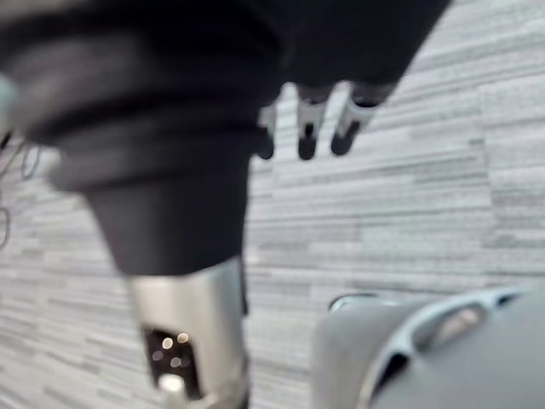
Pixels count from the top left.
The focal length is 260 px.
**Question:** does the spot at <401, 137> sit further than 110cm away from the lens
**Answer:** nope

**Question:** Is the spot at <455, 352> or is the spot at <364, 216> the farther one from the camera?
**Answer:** Farther: the spot at <364, 216>

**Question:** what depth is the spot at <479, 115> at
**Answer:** 51.4cm, roughly.

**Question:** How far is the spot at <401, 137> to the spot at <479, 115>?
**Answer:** Somewhere around 14.8cm.

